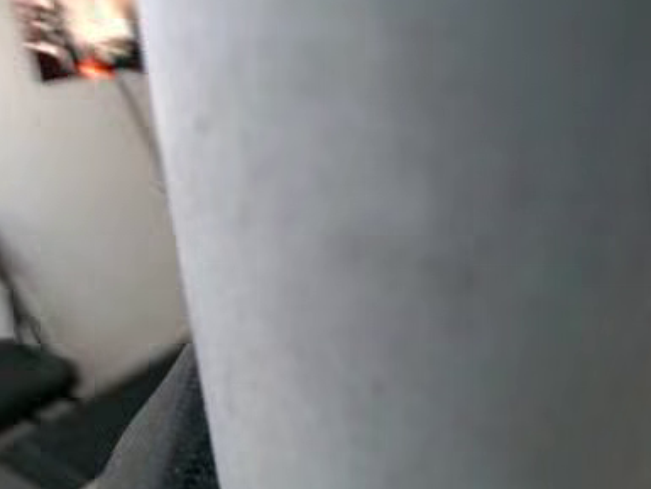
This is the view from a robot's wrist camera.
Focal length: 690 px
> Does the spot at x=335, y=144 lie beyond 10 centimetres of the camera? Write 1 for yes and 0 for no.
0
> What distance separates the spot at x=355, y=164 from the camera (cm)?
approximately 4.5 centimetres
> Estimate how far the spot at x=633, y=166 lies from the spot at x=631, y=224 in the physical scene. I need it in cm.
approximately 0.4 centimetres
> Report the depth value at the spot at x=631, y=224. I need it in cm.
approximately 4.4 centimetres
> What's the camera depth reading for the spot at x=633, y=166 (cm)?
approximately 4.3 centimetres
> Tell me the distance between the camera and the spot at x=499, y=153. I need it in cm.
approximately 4.3 centimetres
